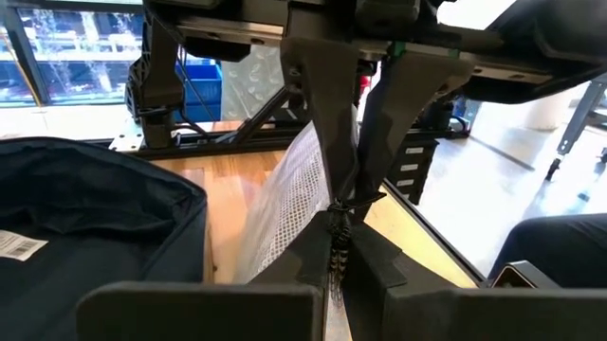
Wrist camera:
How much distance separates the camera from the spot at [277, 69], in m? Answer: 2.075m
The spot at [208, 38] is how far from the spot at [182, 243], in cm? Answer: 22.3cm
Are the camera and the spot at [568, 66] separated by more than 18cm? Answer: No
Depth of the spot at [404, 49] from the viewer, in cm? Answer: 12.2cm
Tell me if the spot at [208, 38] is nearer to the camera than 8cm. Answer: No
